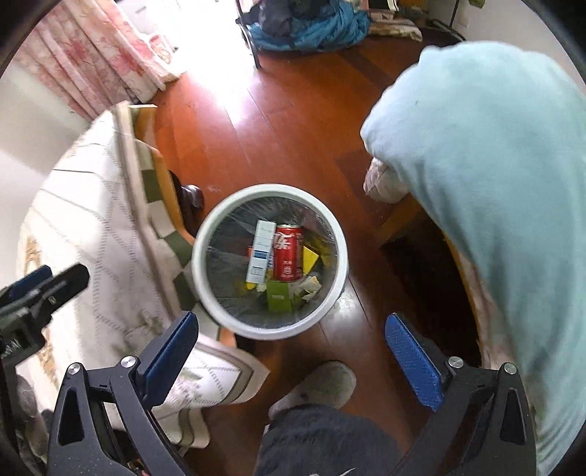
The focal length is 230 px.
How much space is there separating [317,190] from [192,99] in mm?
804

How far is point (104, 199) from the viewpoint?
0.240 metres

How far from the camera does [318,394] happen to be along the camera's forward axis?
1.481ft

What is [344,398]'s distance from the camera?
1.497 feet

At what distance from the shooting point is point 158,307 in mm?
290

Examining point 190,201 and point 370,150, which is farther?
point 190,201

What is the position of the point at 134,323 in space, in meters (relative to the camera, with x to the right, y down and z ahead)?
(-0.199, 0.096, 0.223)

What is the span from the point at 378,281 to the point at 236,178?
53.5 centimetres

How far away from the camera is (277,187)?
36.4 cm

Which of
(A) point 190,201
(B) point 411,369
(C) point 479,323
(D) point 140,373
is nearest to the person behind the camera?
(D) point 140,373

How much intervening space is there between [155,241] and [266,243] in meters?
0.215

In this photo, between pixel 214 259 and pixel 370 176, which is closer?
pixel 370 176

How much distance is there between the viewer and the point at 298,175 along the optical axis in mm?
668

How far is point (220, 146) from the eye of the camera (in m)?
0.736

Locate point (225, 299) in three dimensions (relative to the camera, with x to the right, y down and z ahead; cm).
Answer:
(-12.0, 9.1, 38.3)

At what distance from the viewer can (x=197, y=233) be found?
67.5cm

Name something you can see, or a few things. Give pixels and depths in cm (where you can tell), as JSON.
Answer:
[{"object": "wood floor", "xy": [278, 121], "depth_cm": 72.4}, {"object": "green box", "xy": [279, 298], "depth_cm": 46.9}, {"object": "white bin", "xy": [205, 271], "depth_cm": 36.6}, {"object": "blue-covered seat", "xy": [487, 176]}, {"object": "red cola can", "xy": [288, 253], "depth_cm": 43.9}, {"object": "white-and-blue carton", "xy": [261, 251], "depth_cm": 45.3}]

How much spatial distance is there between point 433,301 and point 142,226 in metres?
0.715
